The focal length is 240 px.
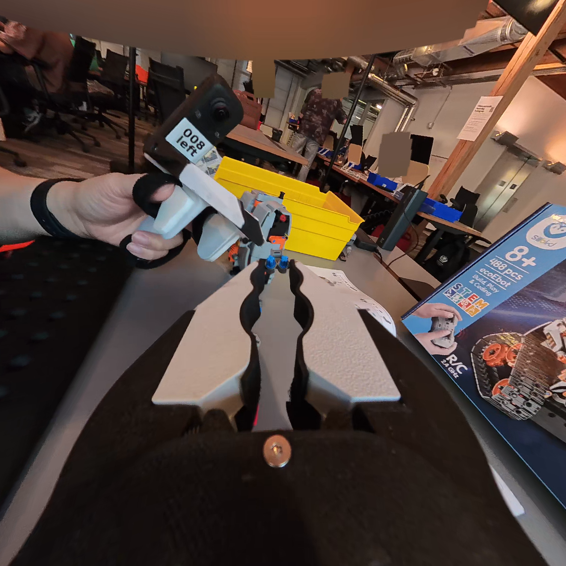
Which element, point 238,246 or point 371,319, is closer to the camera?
point 371,319

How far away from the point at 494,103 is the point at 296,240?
3.66m

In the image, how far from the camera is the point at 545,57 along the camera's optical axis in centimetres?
391.6

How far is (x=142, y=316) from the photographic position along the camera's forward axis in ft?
0.79

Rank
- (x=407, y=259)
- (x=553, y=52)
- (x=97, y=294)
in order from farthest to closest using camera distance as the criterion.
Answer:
(x=553, y=52) > (x=407, y=259) > (x=97, y=294)

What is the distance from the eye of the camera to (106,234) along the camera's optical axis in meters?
0.23

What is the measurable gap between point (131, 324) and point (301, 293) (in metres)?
0.20

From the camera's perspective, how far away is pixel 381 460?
49mm

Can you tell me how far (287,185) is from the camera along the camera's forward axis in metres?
0.60

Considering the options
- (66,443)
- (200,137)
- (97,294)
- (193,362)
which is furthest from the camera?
(200,137)

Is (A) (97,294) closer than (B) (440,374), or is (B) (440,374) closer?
(A) (97,294)

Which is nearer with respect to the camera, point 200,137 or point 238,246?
point 200,137

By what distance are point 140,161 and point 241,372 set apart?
11.829 feet

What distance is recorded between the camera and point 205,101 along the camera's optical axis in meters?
0.23

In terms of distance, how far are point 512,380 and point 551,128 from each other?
7.70 meters

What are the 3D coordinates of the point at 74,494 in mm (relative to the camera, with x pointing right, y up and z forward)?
(-41, -42, 47)

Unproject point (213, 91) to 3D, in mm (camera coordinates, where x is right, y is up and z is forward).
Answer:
(-65, 179, 224)

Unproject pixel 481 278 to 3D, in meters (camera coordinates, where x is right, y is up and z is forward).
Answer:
(0.251, 0.006, 0.309)

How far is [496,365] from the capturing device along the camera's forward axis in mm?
262

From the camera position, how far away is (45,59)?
208.3 cm

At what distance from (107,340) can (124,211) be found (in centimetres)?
11.6

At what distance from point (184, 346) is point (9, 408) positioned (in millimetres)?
142

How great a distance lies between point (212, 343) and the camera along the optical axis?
0.264 ft
